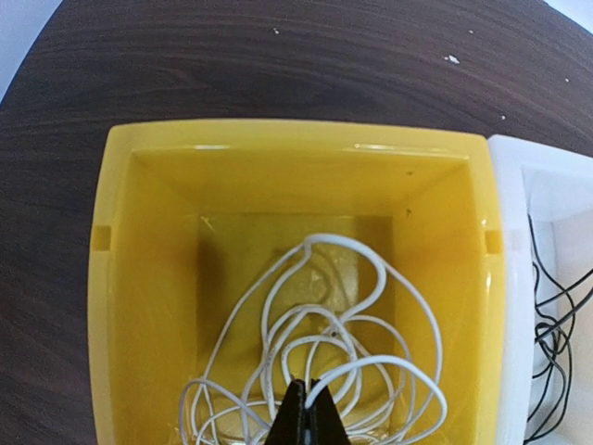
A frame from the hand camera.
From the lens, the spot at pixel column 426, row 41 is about 7.4 inches away.
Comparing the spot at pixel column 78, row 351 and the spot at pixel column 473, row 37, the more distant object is the spot at pixel column 473, row 37.
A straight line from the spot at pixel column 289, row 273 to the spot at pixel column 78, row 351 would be 5.2 inches long.
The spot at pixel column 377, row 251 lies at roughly 6.1 inches from the camera.
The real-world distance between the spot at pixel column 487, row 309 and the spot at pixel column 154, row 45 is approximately 9.4 inches.
